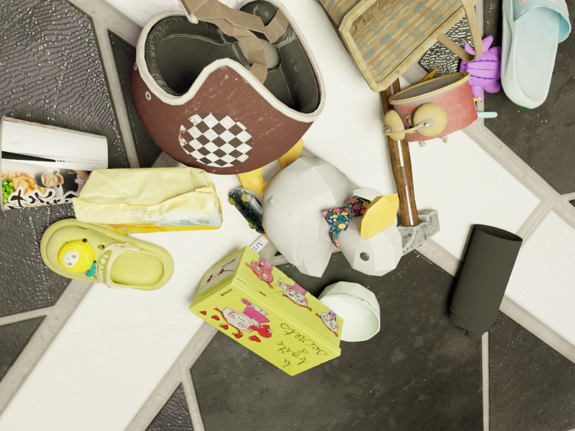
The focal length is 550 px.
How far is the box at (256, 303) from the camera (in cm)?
86.7
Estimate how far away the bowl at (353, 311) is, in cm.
92.9
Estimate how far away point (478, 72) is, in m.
0.846
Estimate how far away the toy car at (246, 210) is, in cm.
85.5
